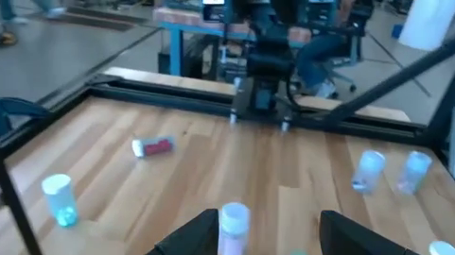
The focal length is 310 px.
1. How far do you have to raise or lower the gripper, in its own frame, to point straight at the pink bottle seen at (x=233, y=229), in centimeters? Answer in a sentence.
Relative to where the jaws point in the wrist view, the pink bottle seen at (x=233, y=229) is 11.3 cm down.
2. Estimate the left/right move needed to align the gripper with the pink bottle seen at (x=233, y=229). Use centimeters. Answer in a sentence.
In the left-right direction, the pink bottle seen at (x=233, y=229) is displaced from the claw by 2.5 cm left.
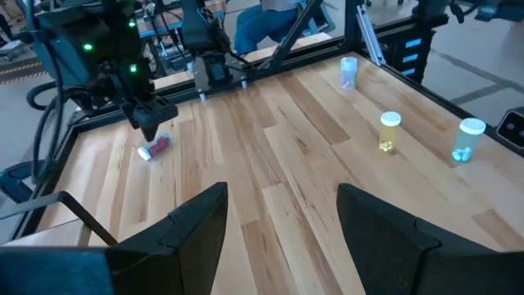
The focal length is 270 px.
3. Estimate the left/right move needed to align the gripper with the yellow bottle seen at (x=390, y=130). Use centimeters. Answer in a sentence.
In the left-right direction, the yellow bottle seen at (x=390, y=130) is displaced from the claw by 17.7 cm right.
